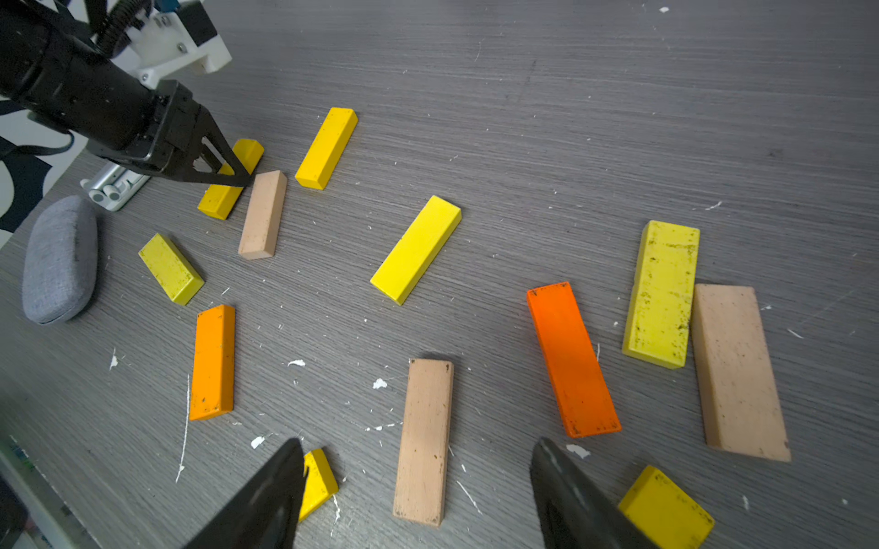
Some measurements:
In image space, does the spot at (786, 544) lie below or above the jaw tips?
below

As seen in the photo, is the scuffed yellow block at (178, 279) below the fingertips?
no

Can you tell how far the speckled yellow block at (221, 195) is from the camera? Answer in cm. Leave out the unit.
33.3

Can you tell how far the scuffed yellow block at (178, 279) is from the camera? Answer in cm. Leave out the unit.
30.9

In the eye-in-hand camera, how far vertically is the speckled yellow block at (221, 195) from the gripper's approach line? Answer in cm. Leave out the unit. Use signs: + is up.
+1.3

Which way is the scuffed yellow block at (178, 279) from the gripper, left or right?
left

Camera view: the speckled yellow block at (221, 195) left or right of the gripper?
left

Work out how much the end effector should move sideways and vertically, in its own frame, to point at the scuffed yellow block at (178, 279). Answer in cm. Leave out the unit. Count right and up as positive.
-25.0, -5.2

